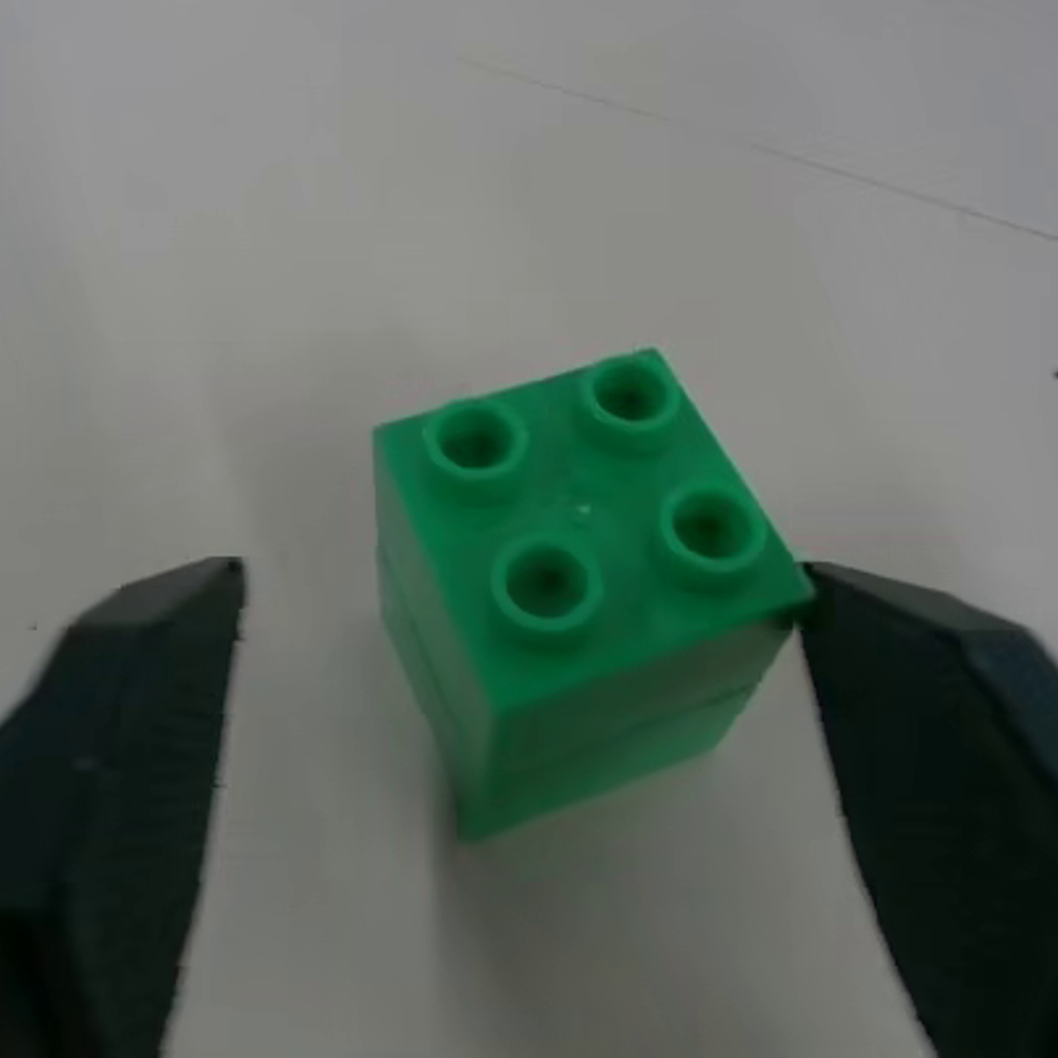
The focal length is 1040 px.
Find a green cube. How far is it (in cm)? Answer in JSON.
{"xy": [594, 594], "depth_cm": 8.7}
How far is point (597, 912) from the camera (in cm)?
10.5
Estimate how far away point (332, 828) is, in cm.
10.8
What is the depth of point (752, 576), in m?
0.091
